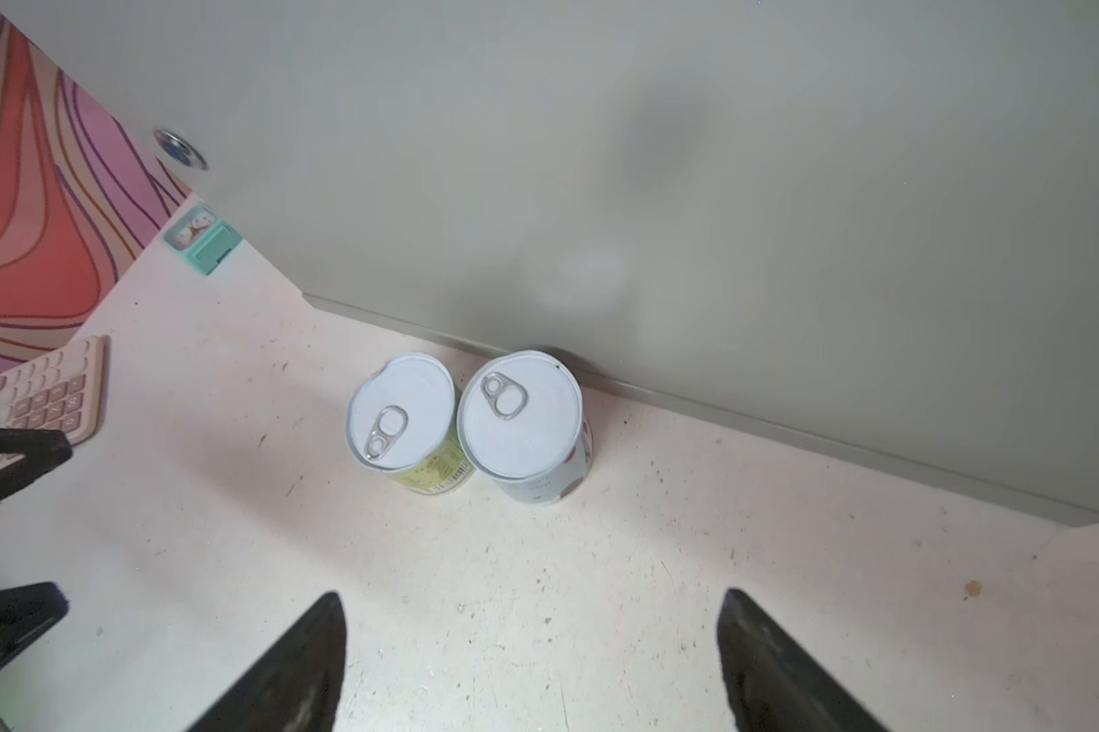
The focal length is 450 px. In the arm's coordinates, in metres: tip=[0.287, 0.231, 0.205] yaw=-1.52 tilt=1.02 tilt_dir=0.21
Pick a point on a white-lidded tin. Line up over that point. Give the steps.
White-lidded tin: pixel (400, 420)
Spot straight below the gripper: (604, 630)
Offset right in the picture: about -0.110 m
Offset up in the picture: about 0.108 m
Picture right, in the arm's axes = (cos(yaw), sin(yaw)) = (cos(-1.52), sin(-1.52)) = (0.051, -0.999)
Picture up, in the arm's axes = (-sin(yaw), cos(yaw)) = (0.999, 0.051)
Move = offset right * picture right + offset up * picture up = -0.110 * (0.051, -0.999) + 0.108 * (0.999, 0.051) = (0.102, 0.115) m
New position = tip + move = (0.287, 0.231) + (0.102, 0.115) = (0.389, 0.346) m
Distance to move = sqrt(0.102^2 + 0.115^2) = 0.154 m
Lined up already (within 0.02 m)? 0.154 >= 0.02, so no
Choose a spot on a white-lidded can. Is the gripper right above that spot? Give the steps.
White-lidded can: pixel (520, 417)
Spot straight below the gripper: (604, 630)
Offset right in the picture: about -0.033 m
Offset up in the picture: about 0.100 m
Picture right, in the arm's axes = (cos(yaw), sin(yaw)) = (cos(-1.52), sin(-1.52)) = (0.051, -0.999)
Picture up, in the arm's axes = (-sin(yaw), cos(yaw)) = (0.999, 0.051)
Move = offset right * picture right + offset up * picture up = -0.033 * (0.051, -0.999) + 0.100 * (0.999, 0.051) = (0.098, 0.038) m
New position = tip + move = (0.287, 0.231) + (0.098, 0.038) = (0.385, 0.269) m
Distance to move = sqrt(0.098^2 + 0.038^2) = 0.105 m
Lined up (within 0.02 m)? 0.105 >= 0.02, so no
